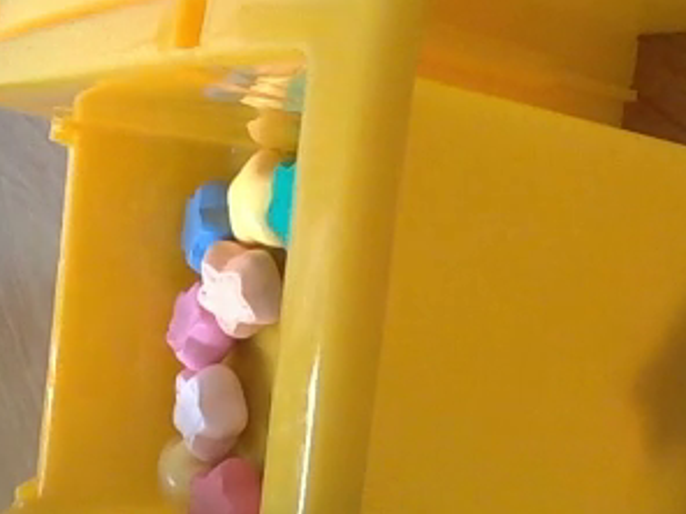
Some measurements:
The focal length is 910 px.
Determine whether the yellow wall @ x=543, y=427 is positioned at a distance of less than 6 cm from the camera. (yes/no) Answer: No.
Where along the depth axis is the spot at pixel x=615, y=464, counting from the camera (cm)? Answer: Around 12.2 cm.
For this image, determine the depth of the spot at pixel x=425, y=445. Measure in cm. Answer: Around 10.1 cm.
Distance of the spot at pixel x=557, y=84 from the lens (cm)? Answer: Around 13.2 cm.
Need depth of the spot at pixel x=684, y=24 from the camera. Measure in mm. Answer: Around 131 mm.
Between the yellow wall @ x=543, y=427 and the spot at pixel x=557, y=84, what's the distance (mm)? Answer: Around 50 mm.
